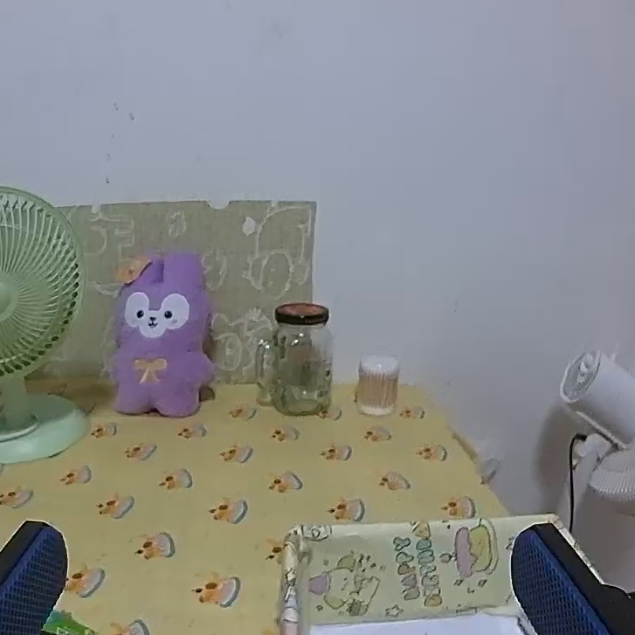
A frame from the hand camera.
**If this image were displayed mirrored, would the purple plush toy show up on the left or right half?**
right

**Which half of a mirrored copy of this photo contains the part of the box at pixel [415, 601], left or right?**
left

